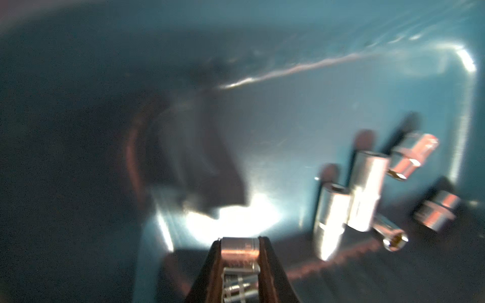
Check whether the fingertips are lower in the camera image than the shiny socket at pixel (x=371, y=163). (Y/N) Y.
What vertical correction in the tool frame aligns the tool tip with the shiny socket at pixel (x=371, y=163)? For the arm to point straight at the shiny socket at pixel (x=371, y=163), its up/down shift in the gripper's own frame is 36 millimeters up.
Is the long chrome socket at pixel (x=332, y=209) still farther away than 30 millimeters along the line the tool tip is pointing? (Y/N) N
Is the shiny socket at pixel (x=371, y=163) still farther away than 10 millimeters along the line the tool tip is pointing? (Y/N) Y
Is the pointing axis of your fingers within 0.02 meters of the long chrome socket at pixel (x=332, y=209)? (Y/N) N
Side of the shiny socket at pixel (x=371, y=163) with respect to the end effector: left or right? In this image, the shiny socket at pixel (x=371, y=163) sits on the gripper's right.
